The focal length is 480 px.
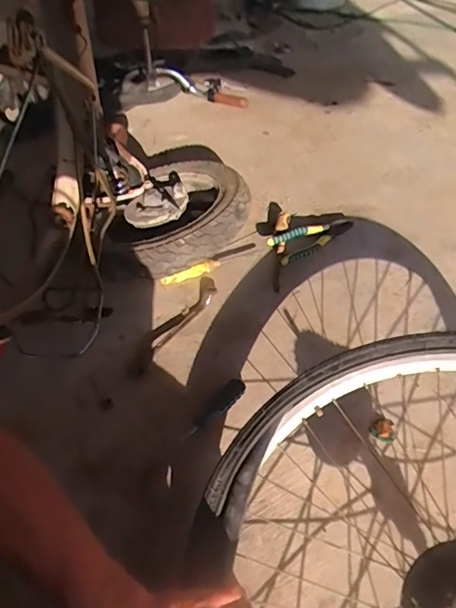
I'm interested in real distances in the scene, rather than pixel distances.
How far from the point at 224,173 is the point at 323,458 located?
1.916 ft

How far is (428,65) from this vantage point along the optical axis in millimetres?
1649

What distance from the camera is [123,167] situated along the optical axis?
1051 millimetres

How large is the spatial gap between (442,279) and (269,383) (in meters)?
0.401

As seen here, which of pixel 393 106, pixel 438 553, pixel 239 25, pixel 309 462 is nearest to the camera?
pixel 438 553

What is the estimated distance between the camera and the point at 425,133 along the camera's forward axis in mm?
1292

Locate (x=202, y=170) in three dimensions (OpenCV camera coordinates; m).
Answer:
(-0.057, -0.292, 1.038)

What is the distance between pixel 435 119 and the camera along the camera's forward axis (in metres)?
1.380

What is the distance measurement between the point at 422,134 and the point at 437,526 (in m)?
1.049

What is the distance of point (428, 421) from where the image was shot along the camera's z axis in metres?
0.691

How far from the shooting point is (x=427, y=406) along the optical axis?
0.707 metres

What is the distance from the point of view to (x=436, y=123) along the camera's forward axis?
1.360m

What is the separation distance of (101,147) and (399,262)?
613 mm

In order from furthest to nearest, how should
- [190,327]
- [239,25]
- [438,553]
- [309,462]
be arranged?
1. [239,25]
2. [190,327]
3. [309,462]
4. [438,553]

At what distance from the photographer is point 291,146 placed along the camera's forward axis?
1268mm

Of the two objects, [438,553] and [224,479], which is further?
[224,479]

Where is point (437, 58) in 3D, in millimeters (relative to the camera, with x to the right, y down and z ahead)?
(743, -870, 1685)

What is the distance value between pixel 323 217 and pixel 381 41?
115.0 cm

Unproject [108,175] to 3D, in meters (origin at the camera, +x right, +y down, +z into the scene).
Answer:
(-0.238, -0.255, 0.945)

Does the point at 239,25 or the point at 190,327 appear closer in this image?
the point at 190,327

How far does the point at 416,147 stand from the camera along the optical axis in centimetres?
120.6

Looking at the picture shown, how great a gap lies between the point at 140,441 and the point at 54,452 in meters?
0.126

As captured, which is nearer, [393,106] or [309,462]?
[309,462]
